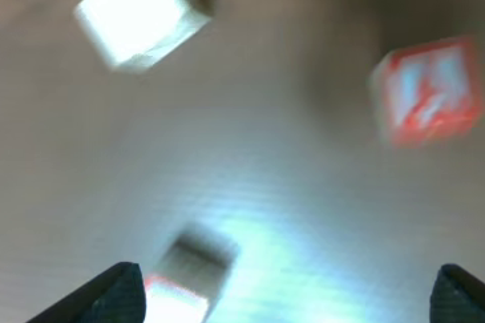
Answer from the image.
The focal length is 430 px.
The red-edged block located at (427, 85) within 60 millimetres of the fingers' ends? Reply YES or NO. NO.
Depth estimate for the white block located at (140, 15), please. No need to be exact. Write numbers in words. One hundred sixty-six millimetres.
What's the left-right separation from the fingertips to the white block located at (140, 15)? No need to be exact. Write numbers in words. Left by fifty-five millimetres.
